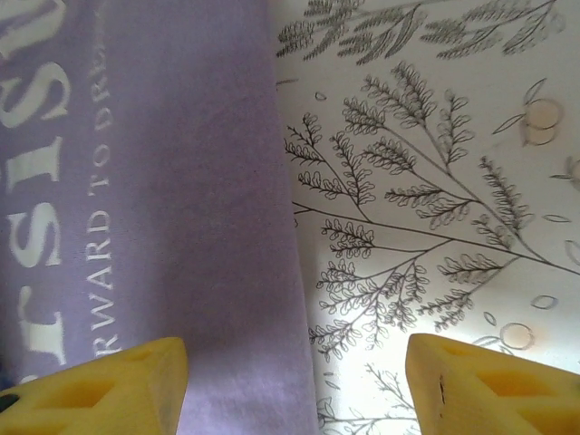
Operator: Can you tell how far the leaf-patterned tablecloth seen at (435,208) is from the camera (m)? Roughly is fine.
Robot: 0.12 m.
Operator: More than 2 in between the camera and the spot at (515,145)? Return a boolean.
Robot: True
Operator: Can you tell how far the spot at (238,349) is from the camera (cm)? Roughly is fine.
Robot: 12 cm.
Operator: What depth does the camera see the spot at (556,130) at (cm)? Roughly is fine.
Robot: 10 cm.
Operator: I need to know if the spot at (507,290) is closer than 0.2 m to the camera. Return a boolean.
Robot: True
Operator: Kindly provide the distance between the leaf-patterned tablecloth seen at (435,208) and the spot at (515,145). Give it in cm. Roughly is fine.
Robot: 3 cm.
